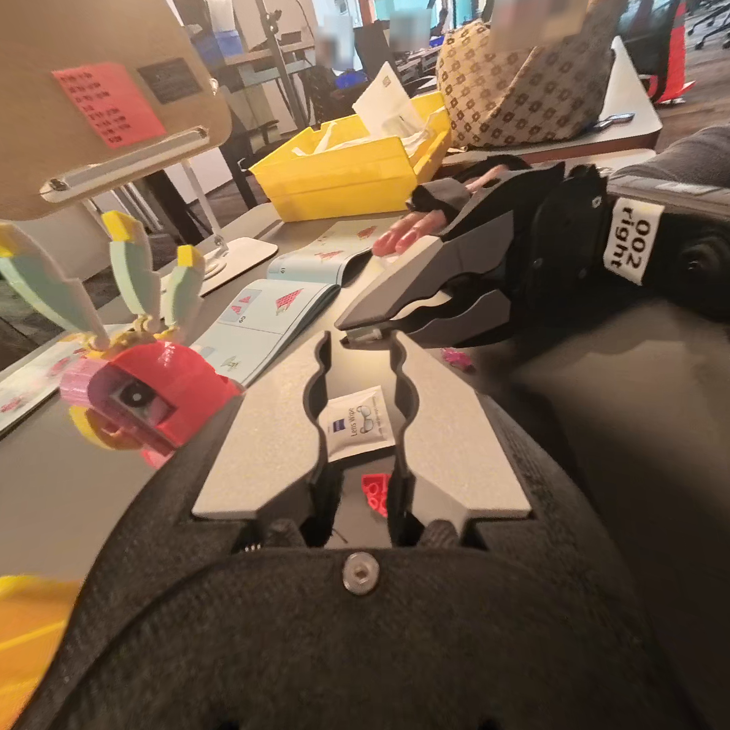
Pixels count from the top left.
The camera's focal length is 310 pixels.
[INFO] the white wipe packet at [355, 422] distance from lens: 8 inches
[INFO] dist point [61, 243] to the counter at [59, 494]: 162 inches
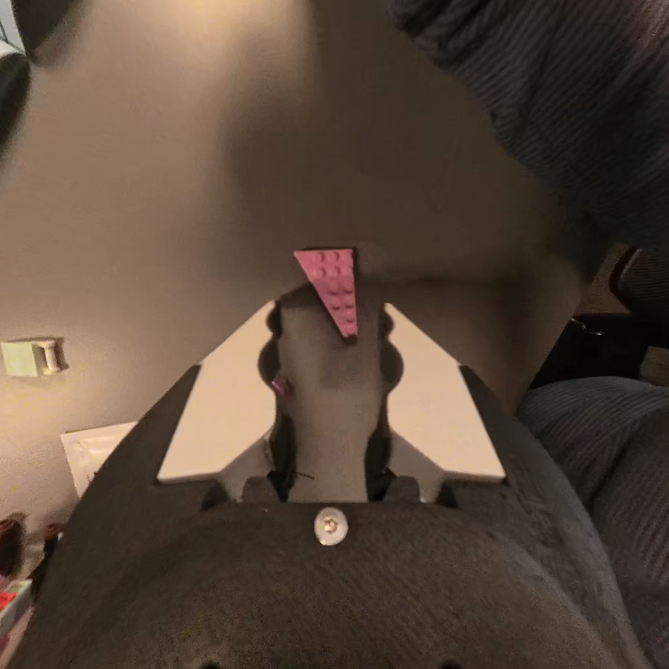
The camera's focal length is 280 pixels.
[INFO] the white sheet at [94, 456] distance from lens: 6 inches
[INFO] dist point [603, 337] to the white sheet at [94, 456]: 18 inches
